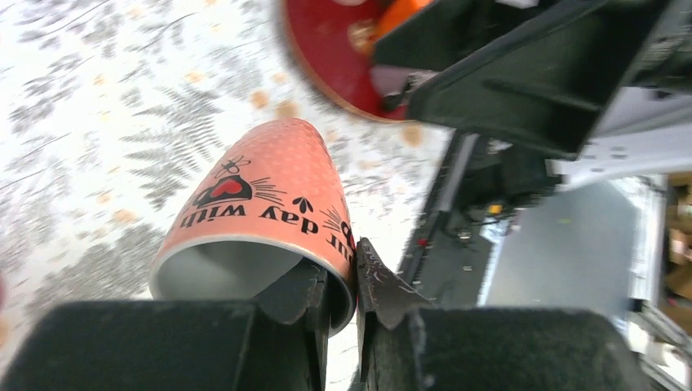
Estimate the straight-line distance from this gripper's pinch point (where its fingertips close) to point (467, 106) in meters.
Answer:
0.082

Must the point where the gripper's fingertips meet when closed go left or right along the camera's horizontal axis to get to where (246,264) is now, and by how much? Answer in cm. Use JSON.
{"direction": "left", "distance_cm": 4.2}

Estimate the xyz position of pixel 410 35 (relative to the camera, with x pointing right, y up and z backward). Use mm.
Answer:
(40, 105, -223)

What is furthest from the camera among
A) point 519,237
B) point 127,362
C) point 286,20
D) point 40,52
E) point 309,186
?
point 519,237

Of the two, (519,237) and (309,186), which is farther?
(519,237)

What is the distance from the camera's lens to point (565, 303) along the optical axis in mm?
635

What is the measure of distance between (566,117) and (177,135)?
38.5 cm

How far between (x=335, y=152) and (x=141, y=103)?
24.1 cm

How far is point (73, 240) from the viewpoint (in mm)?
340

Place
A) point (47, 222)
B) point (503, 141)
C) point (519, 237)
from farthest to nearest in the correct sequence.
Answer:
point (519, 237), point (47, 222), point (503, 141)

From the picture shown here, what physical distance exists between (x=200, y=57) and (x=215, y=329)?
0.473 metres

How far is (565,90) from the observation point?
0.151 metres

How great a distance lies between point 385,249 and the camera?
0.494m

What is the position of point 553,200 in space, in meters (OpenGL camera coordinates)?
(0.401, -0.003, -0.678)

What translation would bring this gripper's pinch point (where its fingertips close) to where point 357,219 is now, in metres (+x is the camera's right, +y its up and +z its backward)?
(0.016, -0.009, -0.334)

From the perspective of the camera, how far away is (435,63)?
236mm

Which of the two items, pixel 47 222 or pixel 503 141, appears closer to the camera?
pixel 503 141

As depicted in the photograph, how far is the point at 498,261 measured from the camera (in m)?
0.580

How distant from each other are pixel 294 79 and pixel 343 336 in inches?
13.68

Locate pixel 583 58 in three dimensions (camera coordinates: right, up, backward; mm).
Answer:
(98, 59, -145)

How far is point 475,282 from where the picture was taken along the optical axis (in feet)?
1.799

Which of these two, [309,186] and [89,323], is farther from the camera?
[309,186]

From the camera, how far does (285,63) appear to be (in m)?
0.482

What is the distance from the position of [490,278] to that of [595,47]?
0.482 m

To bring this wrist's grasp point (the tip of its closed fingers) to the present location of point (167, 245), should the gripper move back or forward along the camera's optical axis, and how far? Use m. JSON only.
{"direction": "back", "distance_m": 0.047}

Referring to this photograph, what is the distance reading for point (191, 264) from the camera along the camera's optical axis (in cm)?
13.7

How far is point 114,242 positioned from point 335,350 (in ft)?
0.907
